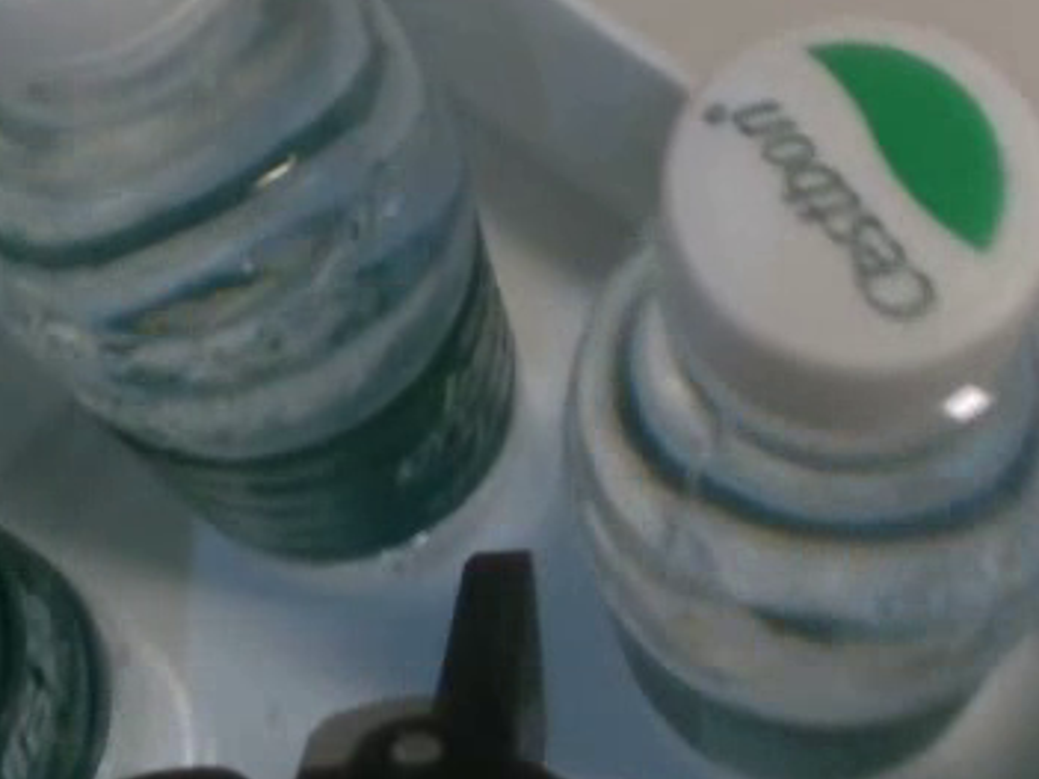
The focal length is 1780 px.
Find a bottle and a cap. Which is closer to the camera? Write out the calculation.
Bottle: at (202, 161), depth ≈ 18.7 cm
Cap: at (862, 211), depth ≈ 15.3 cm
Depths: 15.3 < 18.7
Closer to the camera: cap
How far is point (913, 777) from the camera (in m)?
0.31
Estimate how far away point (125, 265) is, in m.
0.19
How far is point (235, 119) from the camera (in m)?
0.19
